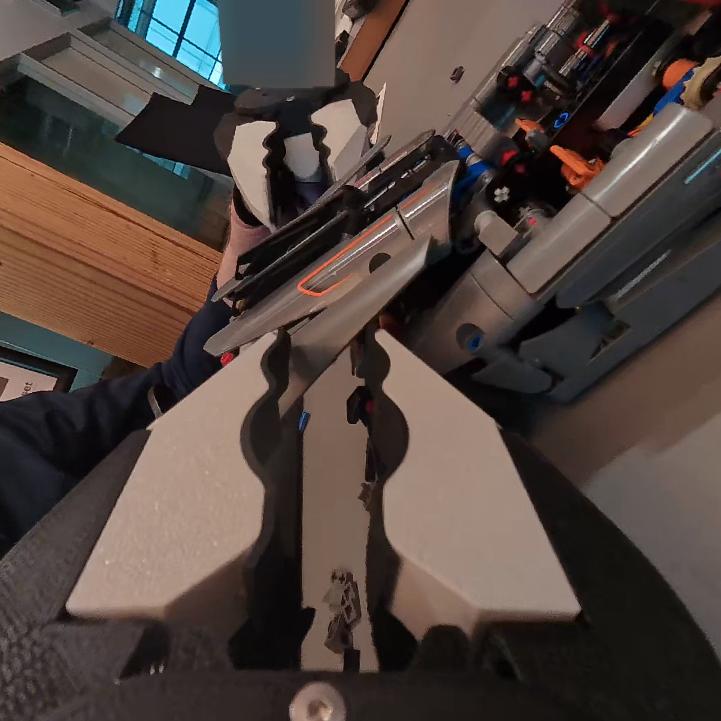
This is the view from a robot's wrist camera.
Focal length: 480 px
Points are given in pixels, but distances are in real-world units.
How far is pixel column 678, row 614 to pixel column 285, row 599? Reply in plain English. About 9.1 inches, straight-line.
pixel column 285, row 599 further from lens than pixel column 696, row 7 Yes
Is the distance from the camera to pixel column 491, row 628 smaller than the distance from the camera to pixel column 390, row 120? Yes
How far into the scene is pixel column 61, row 463, counting from the camera? Reply in plain English. I'd estimate 14.8 inches.
Is the gap between the camera and pixel column 678, row 614 smaller than 1 inch? No
